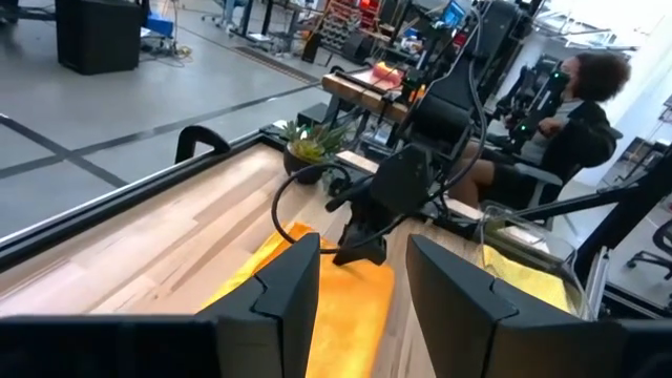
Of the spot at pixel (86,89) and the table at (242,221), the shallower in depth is the table at (242,221).
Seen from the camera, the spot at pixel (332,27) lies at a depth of 526cm.
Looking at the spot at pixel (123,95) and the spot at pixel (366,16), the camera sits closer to the spot at pixel (123,95).
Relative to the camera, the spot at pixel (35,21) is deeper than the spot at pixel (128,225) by 292cm.
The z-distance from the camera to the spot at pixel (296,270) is 8cm.
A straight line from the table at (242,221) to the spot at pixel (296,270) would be 47cm long.
